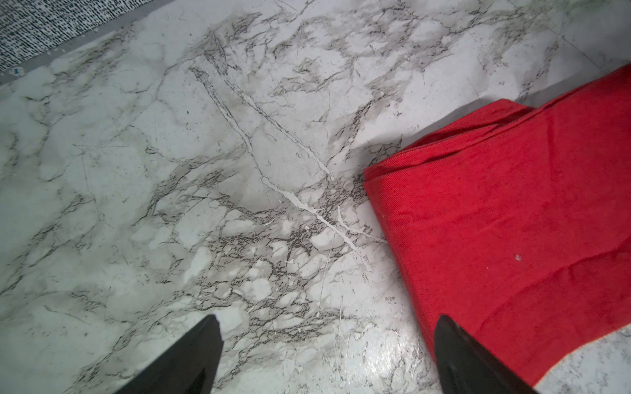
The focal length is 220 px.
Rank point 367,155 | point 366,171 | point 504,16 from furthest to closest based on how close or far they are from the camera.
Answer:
point 504,16
point 367,155
point 366,171

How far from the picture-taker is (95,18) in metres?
0.261

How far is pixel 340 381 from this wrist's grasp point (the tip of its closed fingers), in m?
0.178

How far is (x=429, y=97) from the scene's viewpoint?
0.260 metres

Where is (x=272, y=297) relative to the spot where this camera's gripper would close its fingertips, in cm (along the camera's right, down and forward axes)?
(-5.2, 4.5, 13.7)

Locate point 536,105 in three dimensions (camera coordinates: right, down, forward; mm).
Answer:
(258, -108, 265)

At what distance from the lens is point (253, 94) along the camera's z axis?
0.836 ft

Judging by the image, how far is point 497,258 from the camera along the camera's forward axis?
231mm

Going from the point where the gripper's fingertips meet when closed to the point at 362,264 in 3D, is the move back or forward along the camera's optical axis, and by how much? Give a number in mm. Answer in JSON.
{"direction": "forward", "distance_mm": 142}

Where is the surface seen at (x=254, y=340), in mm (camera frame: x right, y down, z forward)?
(-70, 135, 227)

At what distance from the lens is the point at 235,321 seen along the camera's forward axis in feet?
0.751

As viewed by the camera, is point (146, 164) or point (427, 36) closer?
point (146, 164)

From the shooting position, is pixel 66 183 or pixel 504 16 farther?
pixel 504 16

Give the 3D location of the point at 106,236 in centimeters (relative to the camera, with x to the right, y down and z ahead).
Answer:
(-23.2, 3.6, 23.6)

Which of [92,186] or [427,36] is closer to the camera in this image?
[92,186]

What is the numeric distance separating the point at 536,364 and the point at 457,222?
147mm

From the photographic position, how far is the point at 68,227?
9.29 inches

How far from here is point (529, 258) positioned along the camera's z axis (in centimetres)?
23.4

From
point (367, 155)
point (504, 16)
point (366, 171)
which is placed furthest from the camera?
point (504, 16)

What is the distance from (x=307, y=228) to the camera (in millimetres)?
240

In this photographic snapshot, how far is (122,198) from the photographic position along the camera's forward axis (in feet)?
0.789

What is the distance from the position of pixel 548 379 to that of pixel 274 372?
287 mm

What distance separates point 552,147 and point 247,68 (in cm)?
35.3

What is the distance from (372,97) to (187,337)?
262 mm

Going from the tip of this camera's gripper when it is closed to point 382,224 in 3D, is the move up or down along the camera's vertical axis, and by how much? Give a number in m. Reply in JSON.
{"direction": "up", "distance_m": 0.028}

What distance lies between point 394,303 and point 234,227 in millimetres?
187

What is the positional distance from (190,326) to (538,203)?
39.2 centimetres
